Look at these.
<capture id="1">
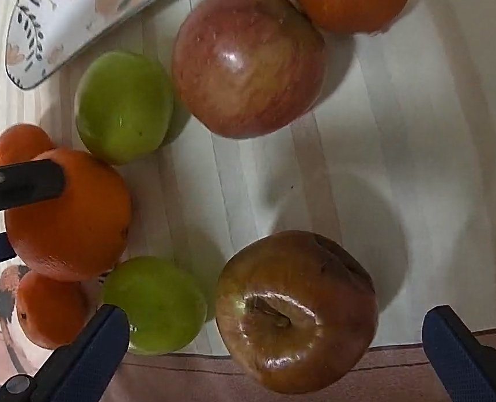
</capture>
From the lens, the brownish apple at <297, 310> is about 11.6 cm away.
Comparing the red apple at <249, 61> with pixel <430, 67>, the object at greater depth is pixel <430, 67>.
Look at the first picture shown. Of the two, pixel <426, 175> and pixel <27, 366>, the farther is pixel <27, 366>.
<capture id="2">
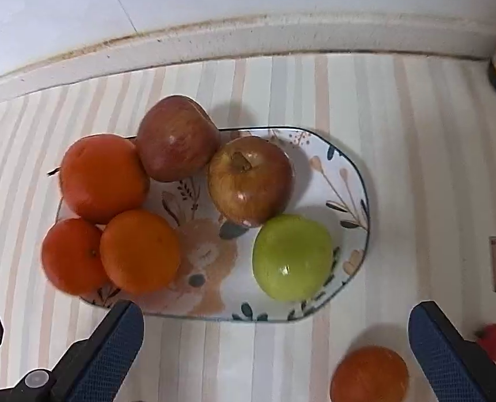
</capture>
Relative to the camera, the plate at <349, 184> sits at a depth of 26.8 cm.
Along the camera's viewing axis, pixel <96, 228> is 26.9 cm out.
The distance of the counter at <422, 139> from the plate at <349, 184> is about 9.6 cm.
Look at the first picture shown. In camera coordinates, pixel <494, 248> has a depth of 12.9 cm.
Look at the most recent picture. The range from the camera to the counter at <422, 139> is 29.5 cm.
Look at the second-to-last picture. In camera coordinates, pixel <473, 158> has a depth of 13.2 cm.
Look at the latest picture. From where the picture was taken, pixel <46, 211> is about 34.8 cm away.
